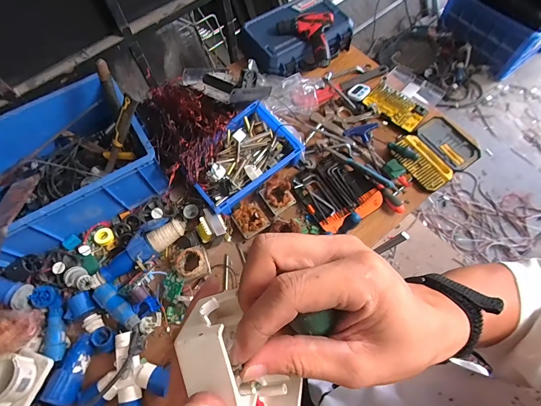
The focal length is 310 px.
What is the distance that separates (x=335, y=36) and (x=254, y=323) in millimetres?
1183

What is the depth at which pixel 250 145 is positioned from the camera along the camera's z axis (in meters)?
0.890

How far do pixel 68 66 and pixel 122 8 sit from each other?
0.757ft

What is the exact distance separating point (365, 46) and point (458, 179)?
1.064 meters

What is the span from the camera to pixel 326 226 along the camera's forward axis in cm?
85.9

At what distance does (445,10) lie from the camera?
221.7 centimetres

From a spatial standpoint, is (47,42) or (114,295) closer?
(114,295)

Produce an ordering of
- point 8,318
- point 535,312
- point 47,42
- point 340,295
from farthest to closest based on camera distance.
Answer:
point 47,42
point 8,318
point 535,312
point 340,295

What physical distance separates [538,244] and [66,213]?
2.200 meters

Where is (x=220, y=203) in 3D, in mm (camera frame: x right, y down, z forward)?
(-135, 2, 829)

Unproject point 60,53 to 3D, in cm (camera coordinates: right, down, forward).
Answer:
(-60.7, -43.2, 89.2)

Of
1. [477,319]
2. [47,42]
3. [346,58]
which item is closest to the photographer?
[477,319]

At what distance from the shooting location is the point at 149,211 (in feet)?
2.820

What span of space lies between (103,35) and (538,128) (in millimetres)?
2708

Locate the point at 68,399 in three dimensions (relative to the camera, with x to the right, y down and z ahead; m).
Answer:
(-0.439, 0.428, 0.673)

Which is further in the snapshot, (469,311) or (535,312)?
(535,312)

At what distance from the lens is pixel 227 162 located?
2.858 ft

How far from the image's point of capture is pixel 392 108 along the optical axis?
103.9 centimetres

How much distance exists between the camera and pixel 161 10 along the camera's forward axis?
1.021m

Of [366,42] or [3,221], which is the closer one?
[3,221]

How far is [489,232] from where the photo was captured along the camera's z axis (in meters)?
1.725

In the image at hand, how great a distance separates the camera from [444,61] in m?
2.050

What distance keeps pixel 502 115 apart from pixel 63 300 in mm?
2700
